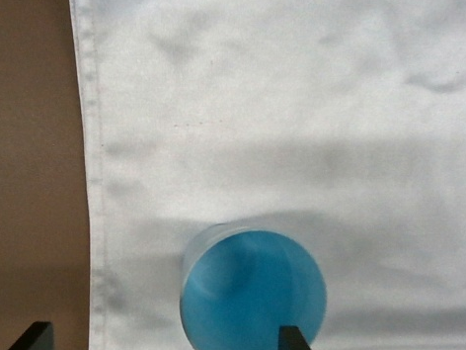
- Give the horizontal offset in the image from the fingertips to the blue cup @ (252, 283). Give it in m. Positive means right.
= 0.053
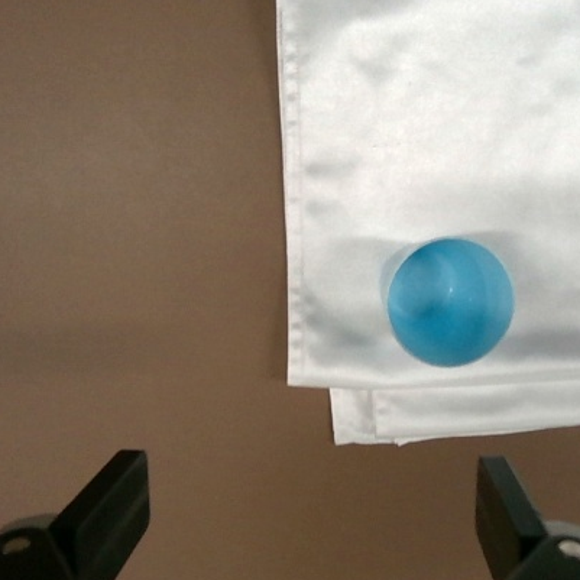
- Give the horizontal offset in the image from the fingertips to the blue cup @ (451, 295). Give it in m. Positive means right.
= 0.080
